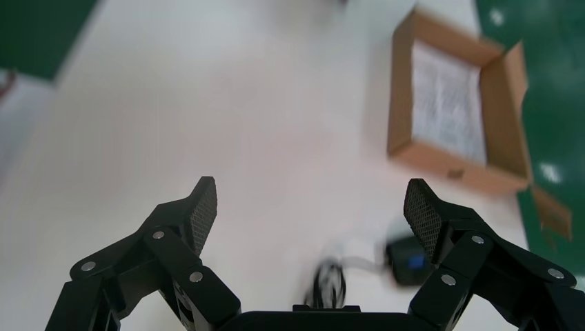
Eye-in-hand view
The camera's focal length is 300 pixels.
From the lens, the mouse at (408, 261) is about 32 centimeters away.
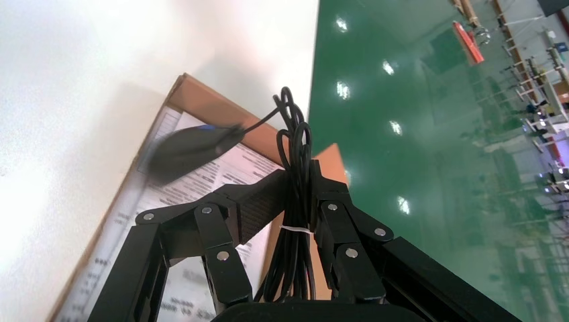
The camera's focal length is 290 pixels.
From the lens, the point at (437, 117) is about 249 centimeters away.
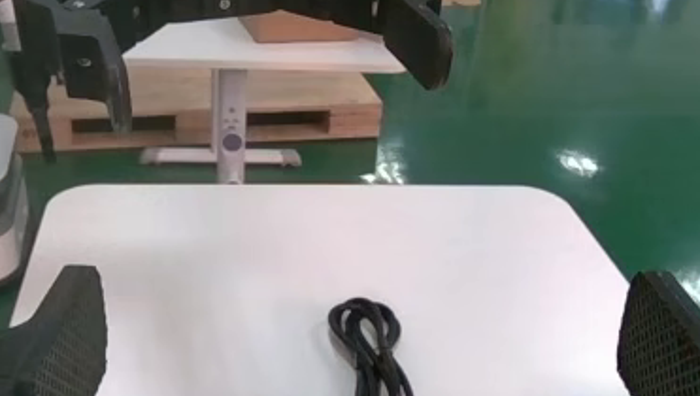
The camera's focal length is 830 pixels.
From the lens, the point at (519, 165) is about 268 centimeters away.
